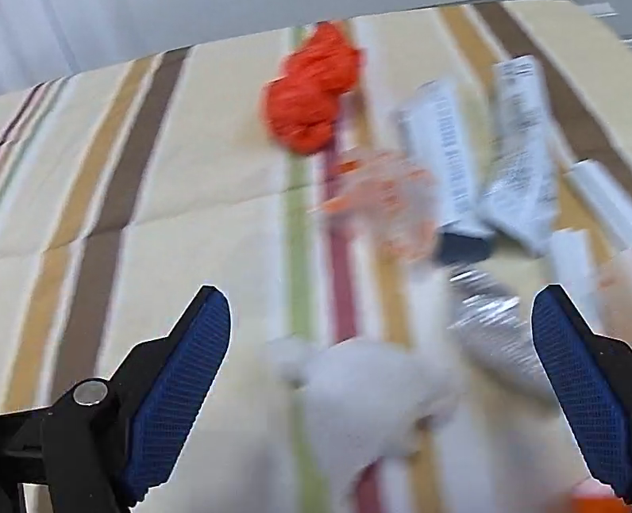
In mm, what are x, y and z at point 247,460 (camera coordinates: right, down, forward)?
(-29, 82, 183)

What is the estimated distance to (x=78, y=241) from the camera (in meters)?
0.278

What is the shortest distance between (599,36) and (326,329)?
0.314 meters

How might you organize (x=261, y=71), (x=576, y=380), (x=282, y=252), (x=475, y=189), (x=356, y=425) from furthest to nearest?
(x=261, y=71), (x=282, y=252), (x=475, y=189), (x=356, y=425), (x=576, y=380)

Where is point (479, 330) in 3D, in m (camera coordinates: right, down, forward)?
(0.062, 0.030, 0.180)

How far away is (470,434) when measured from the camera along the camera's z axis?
17.0 centimetres

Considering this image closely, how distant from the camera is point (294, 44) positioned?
14.88 inches

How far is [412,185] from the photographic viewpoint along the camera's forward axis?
0.646 ft

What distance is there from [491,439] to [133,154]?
283 mm

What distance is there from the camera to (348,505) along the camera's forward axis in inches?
6.46

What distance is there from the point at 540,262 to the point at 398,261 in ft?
0.216

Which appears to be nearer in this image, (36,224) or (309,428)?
(309,428)

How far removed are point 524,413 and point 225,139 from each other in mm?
241

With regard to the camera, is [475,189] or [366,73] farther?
[366,73]

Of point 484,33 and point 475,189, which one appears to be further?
point 484,33

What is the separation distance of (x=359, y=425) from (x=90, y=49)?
0.537m

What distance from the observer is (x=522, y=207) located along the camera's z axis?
201 millimetres

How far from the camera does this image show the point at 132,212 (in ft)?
0.931

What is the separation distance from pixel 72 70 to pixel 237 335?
469 mm

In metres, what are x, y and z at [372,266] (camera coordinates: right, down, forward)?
(0.026, 0.005, 0.227)

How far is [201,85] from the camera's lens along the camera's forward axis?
364 millimetres

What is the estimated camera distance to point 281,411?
193 mm

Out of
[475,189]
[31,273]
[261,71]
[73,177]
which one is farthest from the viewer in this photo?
[261,71]
